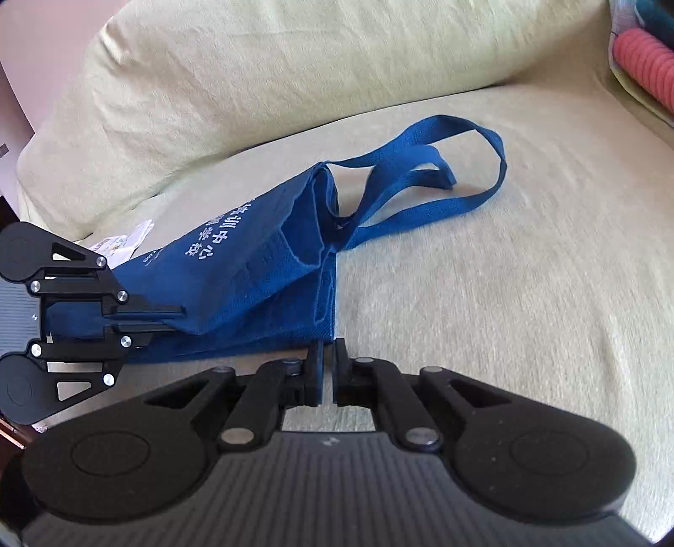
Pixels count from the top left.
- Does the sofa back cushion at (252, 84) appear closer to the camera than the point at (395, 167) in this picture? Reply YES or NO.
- NO
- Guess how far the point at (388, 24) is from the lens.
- around 0.366 m
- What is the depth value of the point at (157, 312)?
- around 0.158 m
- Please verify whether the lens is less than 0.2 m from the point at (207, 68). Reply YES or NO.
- NO
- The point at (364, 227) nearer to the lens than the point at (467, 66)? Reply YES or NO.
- YES
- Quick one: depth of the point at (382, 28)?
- around 0.372 m
